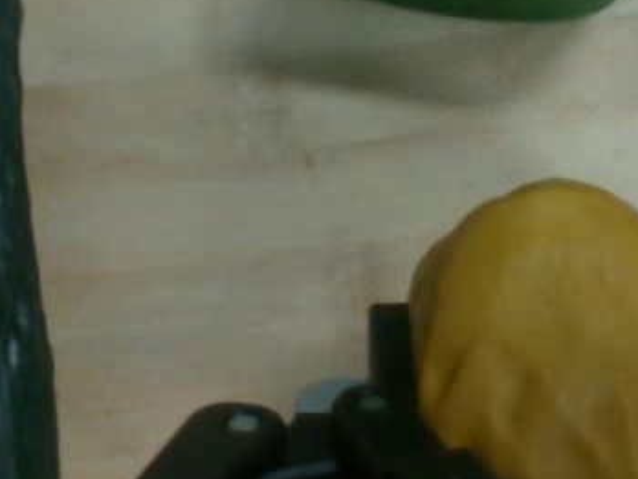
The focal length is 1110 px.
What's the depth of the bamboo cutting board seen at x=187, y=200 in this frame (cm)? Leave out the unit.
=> 26.5
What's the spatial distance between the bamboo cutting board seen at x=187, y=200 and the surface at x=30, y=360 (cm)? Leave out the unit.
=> 5.2
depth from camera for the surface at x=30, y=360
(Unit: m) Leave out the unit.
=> 0.242
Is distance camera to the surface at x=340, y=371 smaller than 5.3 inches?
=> No
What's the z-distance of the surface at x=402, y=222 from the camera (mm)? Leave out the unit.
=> 262
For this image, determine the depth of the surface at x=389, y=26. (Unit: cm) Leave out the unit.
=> 26.9
